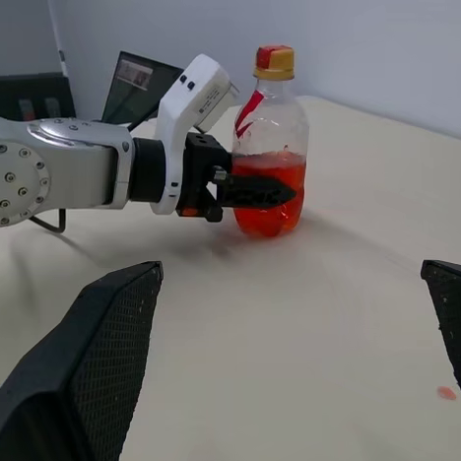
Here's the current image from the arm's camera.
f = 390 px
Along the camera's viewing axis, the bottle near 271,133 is thirty-one centimetres out.
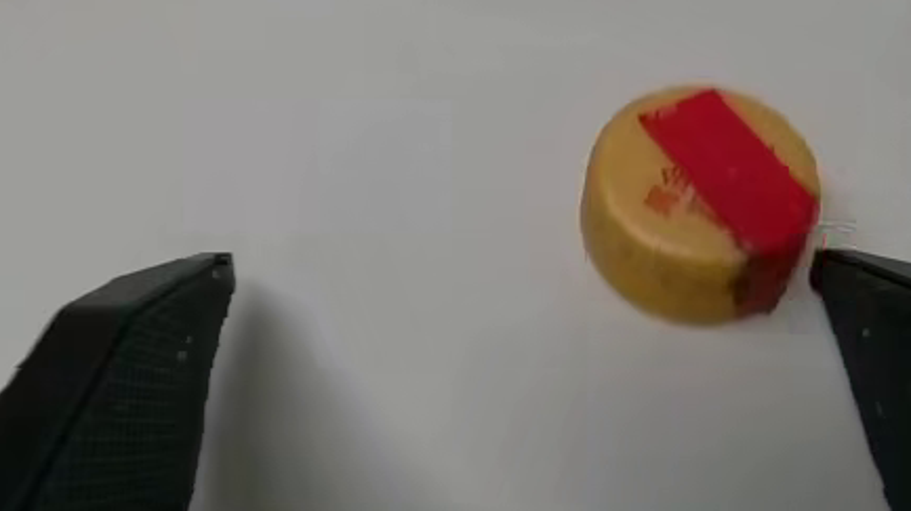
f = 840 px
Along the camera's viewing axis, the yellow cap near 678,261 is ten centimetres out.
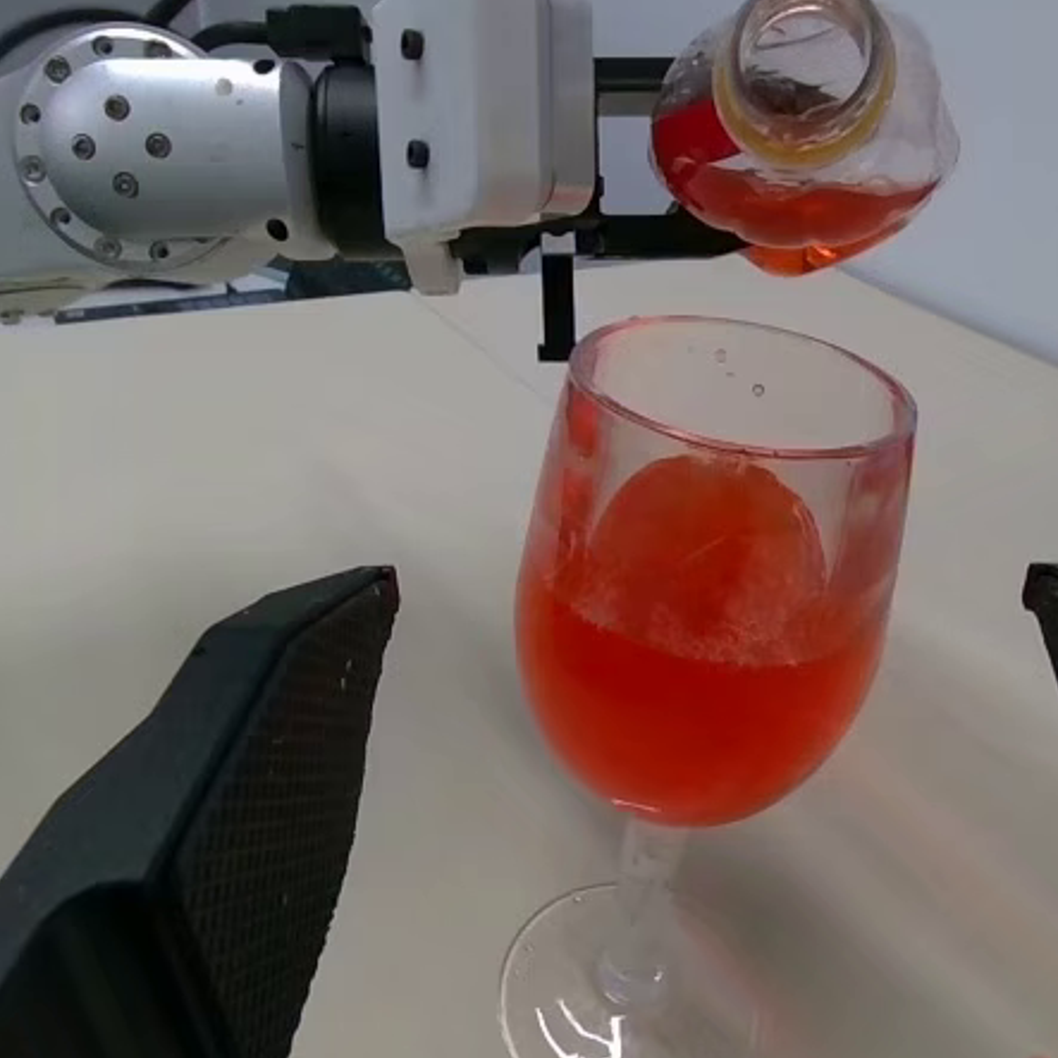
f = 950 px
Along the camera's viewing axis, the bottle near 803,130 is eighteen centimetres out.
